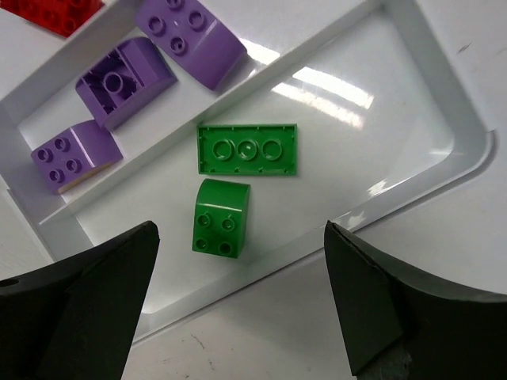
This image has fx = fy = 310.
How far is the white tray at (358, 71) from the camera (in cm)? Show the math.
Physical size ≈ 26.7 cm
Edges: (22, 224), (424, 19)
Size in the image = √((424 - 22)² + (224 - 19)²) = 451 px
Distance = focal length · physical size / size in the image = 310 · 26.7 / 451 = 18.4 cm
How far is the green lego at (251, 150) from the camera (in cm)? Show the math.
Physical size ≈ 6.4 cm
Edges: (198, 150), (296, 150)
Size in the image = 296 - 198 = 98 px
Distance = focal length · physical size / size in the image = 310 · 6.4 / 98 = 20.2 cm
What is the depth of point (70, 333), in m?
0.08
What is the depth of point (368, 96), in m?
0.19
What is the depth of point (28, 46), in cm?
22.4
